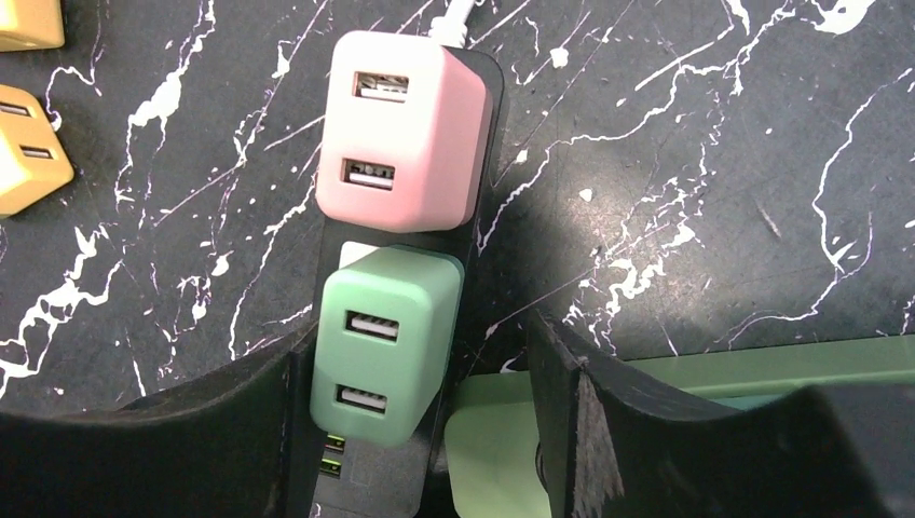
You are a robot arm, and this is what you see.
**Question:** Along the approach axis only, how far from the fingertips to the yellow plug located at (36,169) (centimeters)? Format: JSON
**Answer:** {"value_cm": 6.0}

**Question:** Looking at the image, is the yellow plug located at (36,169) situated on the gripper's left or right? Format: JSON
**Answer:** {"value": "left"}

